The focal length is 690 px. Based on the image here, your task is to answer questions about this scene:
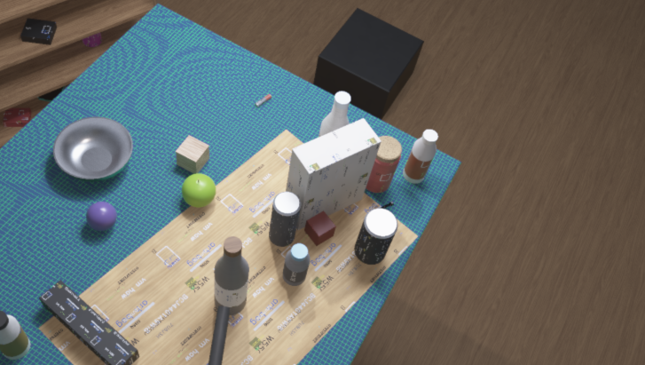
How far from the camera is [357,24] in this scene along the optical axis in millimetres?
2780

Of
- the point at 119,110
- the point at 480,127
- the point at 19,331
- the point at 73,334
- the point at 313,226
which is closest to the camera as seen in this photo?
the point at 19,331

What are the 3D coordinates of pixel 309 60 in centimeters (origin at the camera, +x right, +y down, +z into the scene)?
(-5.5, -50.9, 291.2)

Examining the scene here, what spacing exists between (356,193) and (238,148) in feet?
0.922

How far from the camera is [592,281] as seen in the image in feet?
8.249

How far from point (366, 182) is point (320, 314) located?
0.286 m

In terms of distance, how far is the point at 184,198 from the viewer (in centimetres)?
139.2

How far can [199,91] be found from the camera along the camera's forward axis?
62.47 inches

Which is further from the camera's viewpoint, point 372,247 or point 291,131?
point 291,131

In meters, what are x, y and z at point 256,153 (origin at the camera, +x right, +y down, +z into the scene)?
(-0.143, -0.064, 1.515)

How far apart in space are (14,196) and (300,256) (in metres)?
0.586

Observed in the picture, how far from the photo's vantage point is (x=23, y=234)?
4.415ft

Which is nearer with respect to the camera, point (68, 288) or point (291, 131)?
point (68, 288)

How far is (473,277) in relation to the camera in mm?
2460

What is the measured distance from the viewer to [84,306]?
49.05 inches

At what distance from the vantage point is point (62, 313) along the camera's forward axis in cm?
123.5

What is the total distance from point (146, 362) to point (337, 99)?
592mm
